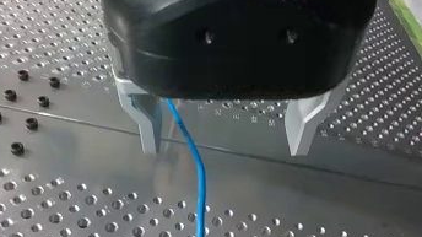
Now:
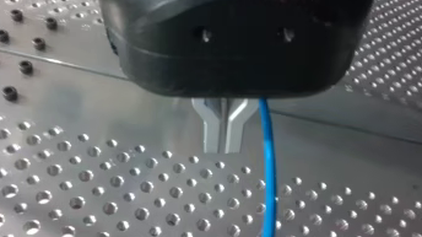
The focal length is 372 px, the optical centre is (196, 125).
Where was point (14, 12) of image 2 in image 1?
[20, 73]
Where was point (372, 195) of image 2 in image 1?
[344, 234]
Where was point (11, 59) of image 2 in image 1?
[18, 116]
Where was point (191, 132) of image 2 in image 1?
[180, 178]
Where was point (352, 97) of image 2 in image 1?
[327, 142]
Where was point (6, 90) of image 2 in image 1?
[14, 145]
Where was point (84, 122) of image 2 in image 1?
[82, 171]
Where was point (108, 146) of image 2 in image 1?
[104, 194]
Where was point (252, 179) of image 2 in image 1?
[234, 222]
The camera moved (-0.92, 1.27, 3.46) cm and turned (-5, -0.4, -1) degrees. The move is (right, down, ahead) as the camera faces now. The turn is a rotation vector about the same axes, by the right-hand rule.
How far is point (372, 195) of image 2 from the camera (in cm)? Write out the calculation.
In image 1: (344, 234)
Lens distortion: small
With the camera's turn undone = (344, 234) rotated by (5, 0.4, 1) degrees = (342, 202)
Shift in x = 342 − 372 = -30 px
Pixels from centre = 342 − 196 = 146 px
Depth = (focal length × move right − pixels from centre × move ahead) ÷ shift = (372 × (-0.92) − 146 × 3.46) ÷ (-30) = (-342.24 − 505.16) ÷ (-30) = -847.4 ÷ (-30) = 28.2 cm
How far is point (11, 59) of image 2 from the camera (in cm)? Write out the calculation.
In image 1: (18, 116)
Lens distortion: small
With the camera's turn undone = (18, 116) rotated by (5, 0.4, 1) degrees = (21, 80)
Shift in y = 80 − 59 = 21 px
Pixels from centre = 80 − 125 = -45 px
Depth = (focal length × move down − pixels from centre × move ahead) ÷ shift = (372 × 1.27 − (-45) × 3.46) ÷ 21 = (472.44 − (-155.7)) ÷ 21 = 628.14 ÷ 21 = 29.9 cm
